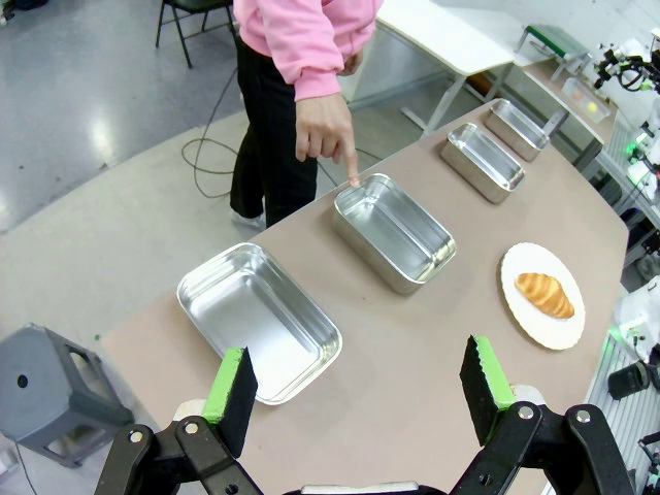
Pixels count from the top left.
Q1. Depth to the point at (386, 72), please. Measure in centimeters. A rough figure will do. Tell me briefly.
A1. The range from the camera to the point at (386, 72) is 223 centimeters.

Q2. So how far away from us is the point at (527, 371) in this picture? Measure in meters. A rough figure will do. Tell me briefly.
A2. The point at (527, 371) sits 0.54 meters from the camera.

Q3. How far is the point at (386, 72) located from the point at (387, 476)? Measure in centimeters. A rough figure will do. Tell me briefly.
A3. The real-world distance between the point at (386, 72) and the point at (387, 476) is approximately 235 centimeters.

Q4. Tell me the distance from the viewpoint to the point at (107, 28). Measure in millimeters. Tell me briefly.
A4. The point at (107, 28) lies at roughly 2141 millimeters from the camera.

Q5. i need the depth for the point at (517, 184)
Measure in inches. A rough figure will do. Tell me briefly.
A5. The point at (517, 184) appears at a camera distance of 29 inches.

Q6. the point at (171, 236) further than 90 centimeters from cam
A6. Yes.

